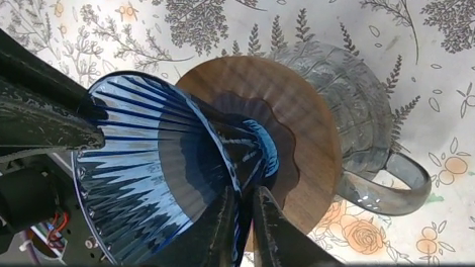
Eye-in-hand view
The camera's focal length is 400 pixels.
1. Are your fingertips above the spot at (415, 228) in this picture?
yes
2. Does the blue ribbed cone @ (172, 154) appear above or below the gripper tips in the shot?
above
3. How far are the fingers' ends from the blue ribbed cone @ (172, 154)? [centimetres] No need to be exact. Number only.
6
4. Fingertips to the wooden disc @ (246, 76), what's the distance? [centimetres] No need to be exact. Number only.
6
